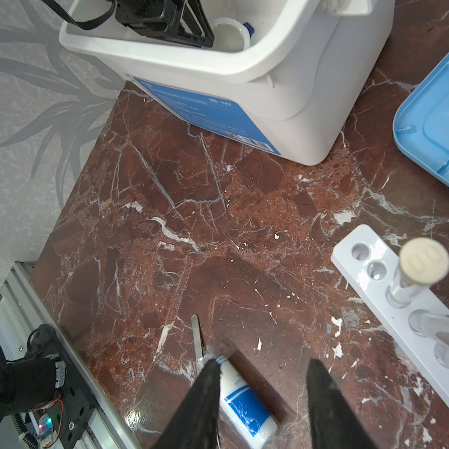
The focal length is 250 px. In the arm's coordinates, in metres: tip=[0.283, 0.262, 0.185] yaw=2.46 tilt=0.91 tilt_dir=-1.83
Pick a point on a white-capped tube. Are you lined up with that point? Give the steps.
White-capped tube: pixel (423, 262)
Where the gripper would land, going straight down: (342, 339)
Offset right in the picture ≈ 0.060 m
Offset up in the picture ≈ 0.034 m
Picture right, in the arm's axes = (cos(yaw), sin(yaw)) = (cos(2.46), sin(2.46)) = (-0.777, 0.630)
Picture up, in the arm's axes = (-sin(yaw), cos(yaw)) = (-0.630, -0.777)
Move = offset right · picture right + offset up · picture up = 0.060 · (-0.777, 0.630) + 0.034 · (-0.630, -0.777) = (-0.068, 0.011) m
Target = tip + move = (0.283, 0.262) + (-0.068, 0.011) = (0.215, 0.273) m
Distance to move = √((-0.068)² + 0.011²) = 0.069 m
Lined up (within 0.02 m)? 0.069 ≥ 0.02, so no
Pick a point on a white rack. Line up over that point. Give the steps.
White rack: pixel (374, 293)
Where the gripper would land, going straight down: (342, 339)
Offset right in the picture ≈ 0.036 m
Offset up in the picture ≈ 0.035 m
Picture right, in the arm's axes = (cos(yaw), sin(yaw)) = (cos(2.46), sin(2.46)) = (-0.777, 0.630)
Picture up, in the arm's axes = (-sin(yaw), cos(yaw)) = (-0.630, -0.777)
Move = offset right · picture right + offset up · picture up = 0.036 · (-0.777, 0.630) + 0.035 · (-0.630, -0.777) = (-0.050, -0.005) m
Target = tip + move = (0.283, 0.262) + (-0.050, -0.005) = (0.233, 0.257) m
Distance to move = √((-0.050)² + (-0.005)²) = 0.050 m
Lined up before moving (within 0.02 m)? 0.050 ≥ 0.02, so no
